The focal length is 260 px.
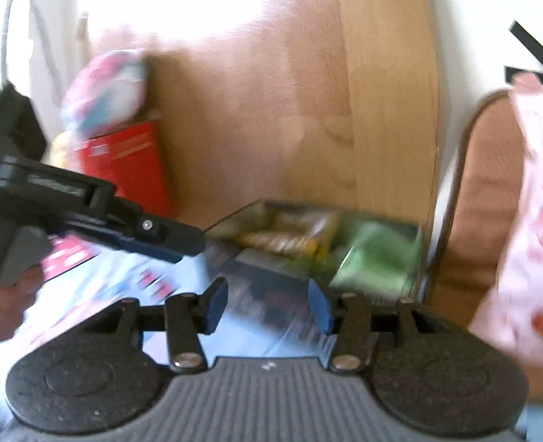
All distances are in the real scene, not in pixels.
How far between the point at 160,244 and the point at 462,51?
319 mm

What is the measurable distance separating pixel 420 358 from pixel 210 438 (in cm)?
5.0

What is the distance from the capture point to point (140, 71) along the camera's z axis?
0.33 metres

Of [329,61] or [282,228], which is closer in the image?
[329,61]

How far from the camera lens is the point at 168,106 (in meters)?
0.38

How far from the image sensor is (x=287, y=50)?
9.73 inches

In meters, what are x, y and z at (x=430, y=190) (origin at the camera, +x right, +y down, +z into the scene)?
(0.169, -0.032, 0.247)

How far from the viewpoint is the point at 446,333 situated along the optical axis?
0.06 metres

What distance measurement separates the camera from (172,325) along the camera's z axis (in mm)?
71

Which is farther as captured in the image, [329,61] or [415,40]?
[329,61]

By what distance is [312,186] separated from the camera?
322 millimetres

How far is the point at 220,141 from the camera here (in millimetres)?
360

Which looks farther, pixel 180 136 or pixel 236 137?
pixel 180 136

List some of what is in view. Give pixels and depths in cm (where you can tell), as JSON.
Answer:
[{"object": "pink-blue bag", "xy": [105, 86], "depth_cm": 29.2}, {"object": "red box", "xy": [127, 165], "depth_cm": 35.6}, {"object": "peanut packet", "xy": [288, 237]}, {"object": "brown chair", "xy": [489, 212], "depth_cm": 20.7}, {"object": "green packet", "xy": [378, 255]}]

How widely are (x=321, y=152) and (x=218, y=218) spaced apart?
0.21 m

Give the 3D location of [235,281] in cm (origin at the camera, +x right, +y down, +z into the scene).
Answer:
(-3.3, 5.6, 24.0)

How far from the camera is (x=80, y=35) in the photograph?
433mm

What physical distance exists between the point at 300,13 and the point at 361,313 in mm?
281
